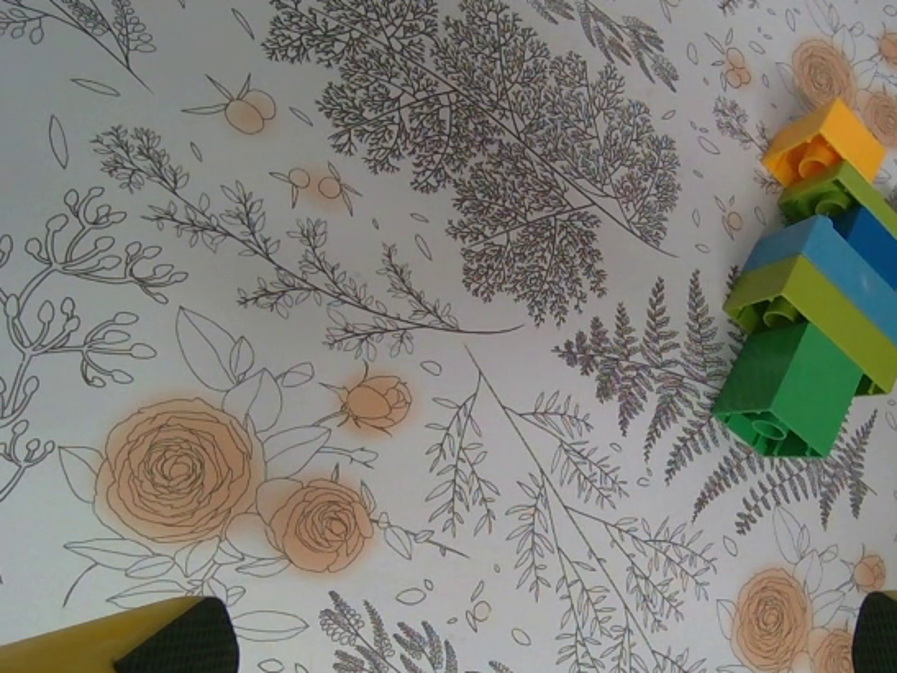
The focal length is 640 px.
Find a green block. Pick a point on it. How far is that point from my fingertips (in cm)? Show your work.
Where the fingertips would meet: pixel (542, 624), depth ~ 9.4 cm
Green block: pixel (789, 388), depth ~ 22.2 cm
Forward = object depth - fingertip depth = 22.2 - 9.4 = 12.8 cm
Right of the fingertips ~ 8.9 cm
Down from the fingertips ~ -3.5 cm
Straight-line distance = sqrt(forward**2 + right**2 + down**2) = sqrt(12.8**2 + 8.9**2 + (-3.5)**2) = 16.0 cm
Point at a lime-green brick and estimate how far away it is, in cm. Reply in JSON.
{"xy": [828, 192], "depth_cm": 25.4}
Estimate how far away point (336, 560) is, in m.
0.19
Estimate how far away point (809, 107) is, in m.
0.28
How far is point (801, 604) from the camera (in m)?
0.26
